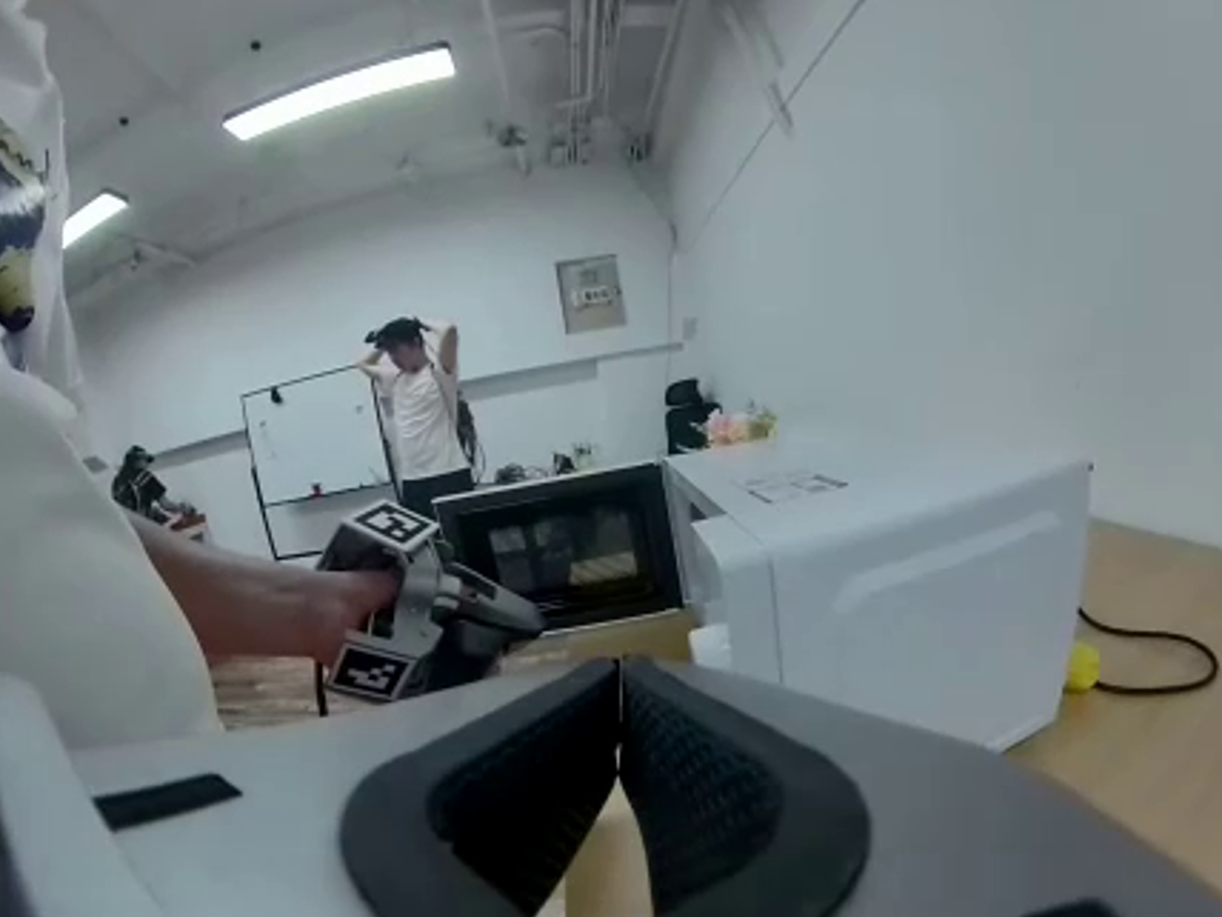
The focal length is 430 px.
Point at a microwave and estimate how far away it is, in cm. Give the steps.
Position in the image: (583, 547)
Opposite edges: (547, 480), (571, 627)
Span in pixels = √((571 − 547)² + (627 − 480)²) = 149 px
Physical span ≈ 22.7 cm
Distance from the camera = focal length × physical span ÷ span in pixels = 430 × 22.7 ÷ 149 = 65.5 cm
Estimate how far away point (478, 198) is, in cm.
284.4
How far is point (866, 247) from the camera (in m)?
1.158
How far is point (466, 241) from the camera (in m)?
2.868
